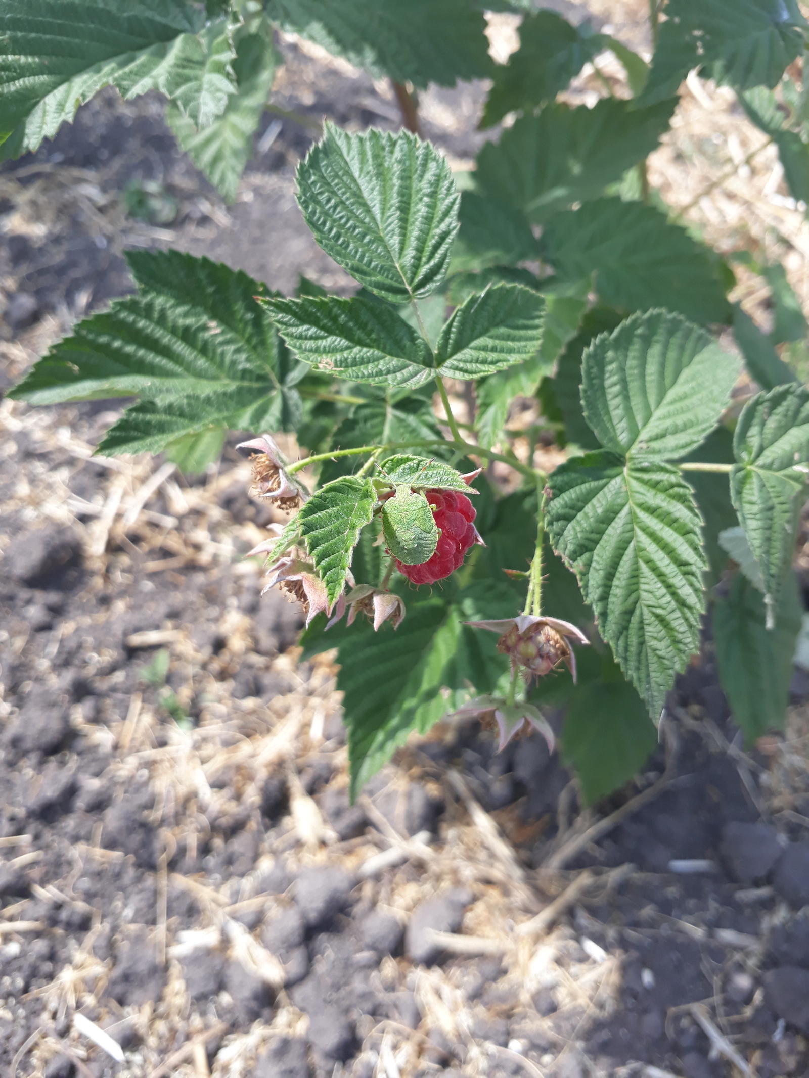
- the serrated green leaf at (176, 357) depth beyond the ripe red raspberry at (449, 539): 2.0 inches
- the green stem at (419, 445) z-depth: 7.6 inches
- the spot at (642, 875) or the dried raspberry flower at (535, 643) farther away: the spot at (642, 875)
- distance camera to the green shield bug: 6.3 inches
- depth of the spot at (478, 34): 9.9 inches
